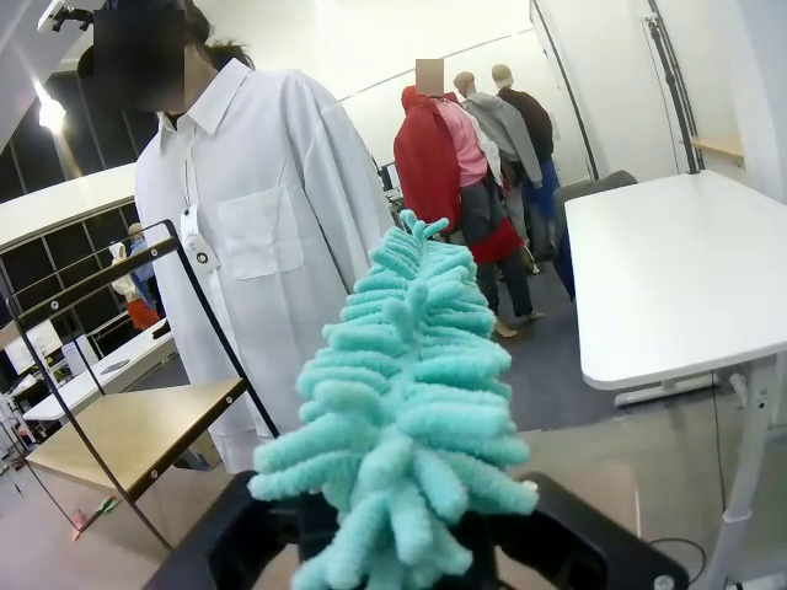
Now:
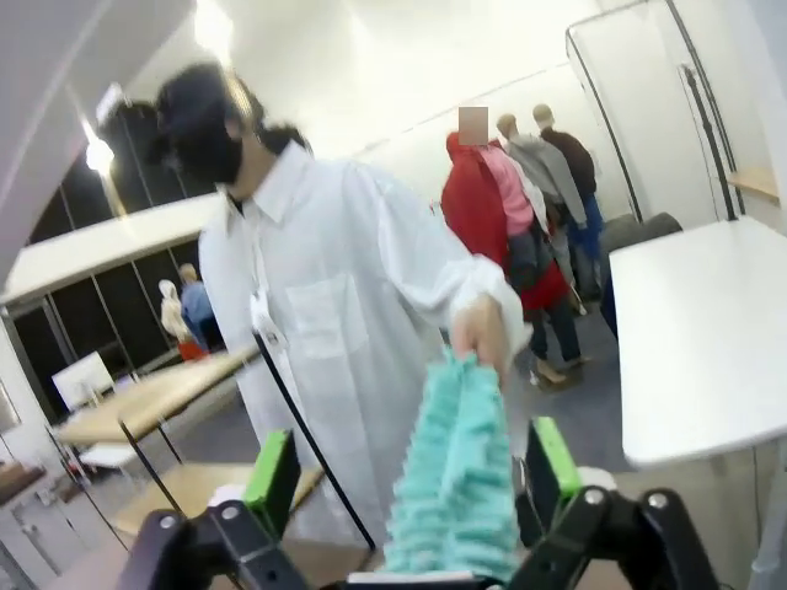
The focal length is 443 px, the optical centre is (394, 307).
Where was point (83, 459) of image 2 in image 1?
[26, 417]
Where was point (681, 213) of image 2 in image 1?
[641, 173]
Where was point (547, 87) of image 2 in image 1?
[509, 54]
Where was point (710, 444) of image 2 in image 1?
[680, 368]
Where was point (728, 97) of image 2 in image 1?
[693, 67]
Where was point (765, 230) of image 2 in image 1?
[728, 181]
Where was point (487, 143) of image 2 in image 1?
[443, 94]
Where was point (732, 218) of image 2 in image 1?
[693, 172]
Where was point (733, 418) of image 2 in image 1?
[703, 344]
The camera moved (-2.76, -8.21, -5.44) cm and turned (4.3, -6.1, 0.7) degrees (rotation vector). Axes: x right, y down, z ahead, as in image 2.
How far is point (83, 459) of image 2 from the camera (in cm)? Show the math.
Same point in image 1: (26, 417)
Lens distortion: too large to triangulate
Depth by eye: about 171.1 cm
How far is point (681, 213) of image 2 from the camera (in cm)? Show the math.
Same point in image 1: (641, 173)
Lens distortion: too large to triangulate
Depth by eye: about 294.3 cm
